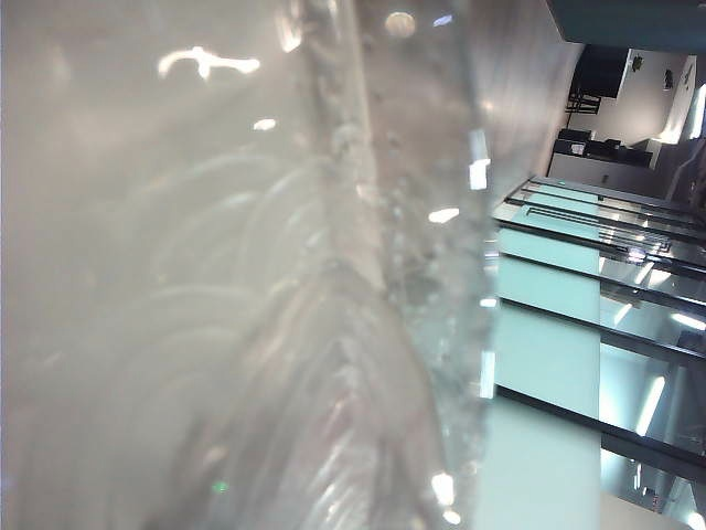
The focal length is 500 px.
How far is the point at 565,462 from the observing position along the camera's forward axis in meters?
1.703

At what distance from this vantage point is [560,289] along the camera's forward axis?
3.129 m

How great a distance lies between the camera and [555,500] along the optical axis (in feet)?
5.079

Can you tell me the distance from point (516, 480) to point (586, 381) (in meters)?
0.833

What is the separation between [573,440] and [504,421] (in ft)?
0.808

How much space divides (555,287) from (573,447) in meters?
1.536

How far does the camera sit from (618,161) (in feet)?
21.832

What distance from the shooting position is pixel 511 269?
3252 millimetres

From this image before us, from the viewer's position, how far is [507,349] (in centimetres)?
232.5

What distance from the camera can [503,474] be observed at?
1597 mm

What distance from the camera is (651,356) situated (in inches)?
106.85

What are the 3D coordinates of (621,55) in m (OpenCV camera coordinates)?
(3.305, -2.615, 6.349)

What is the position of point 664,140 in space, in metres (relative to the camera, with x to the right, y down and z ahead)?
(3.893, -1.563, 6.427)

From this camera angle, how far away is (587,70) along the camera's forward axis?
6.562 metres

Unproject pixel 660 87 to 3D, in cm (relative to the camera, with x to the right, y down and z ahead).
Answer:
(381.0, -222.3, 637.6)
